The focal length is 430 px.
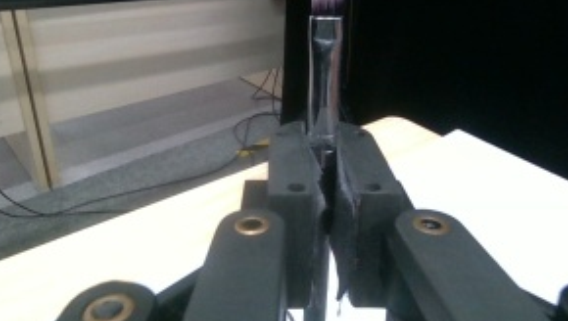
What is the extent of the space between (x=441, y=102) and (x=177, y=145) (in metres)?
1.04

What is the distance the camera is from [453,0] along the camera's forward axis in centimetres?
116.5

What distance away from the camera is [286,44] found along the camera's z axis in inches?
52.38

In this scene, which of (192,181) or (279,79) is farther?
(279,79)

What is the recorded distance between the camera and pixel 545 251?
1.304 ft

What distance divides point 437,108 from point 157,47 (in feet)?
3.12

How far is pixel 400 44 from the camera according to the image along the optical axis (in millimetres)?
1340

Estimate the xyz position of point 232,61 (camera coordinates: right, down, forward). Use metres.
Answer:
(-0.213, -0.406, 1.713)

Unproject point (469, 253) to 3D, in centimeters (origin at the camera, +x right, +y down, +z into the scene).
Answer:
(2.8, 1.4, 6.5)

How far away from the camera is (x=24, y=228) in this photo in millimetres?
1275

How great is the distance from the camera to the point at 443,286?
0.193 feet

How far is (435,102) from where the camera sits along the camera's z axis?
1305mm

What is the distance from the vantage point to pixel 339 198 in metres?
0.09

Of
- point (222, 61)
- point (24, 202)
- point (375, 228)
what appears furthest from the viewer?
point (222, 61)

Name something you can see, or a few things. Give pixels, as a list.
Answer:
- makeup brush (324, 73)

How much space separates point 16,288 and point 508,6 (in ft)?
3.83

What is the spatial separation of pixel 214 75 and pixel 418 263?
1.69 meters

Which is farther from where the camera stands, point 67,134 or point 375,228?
point 67,134
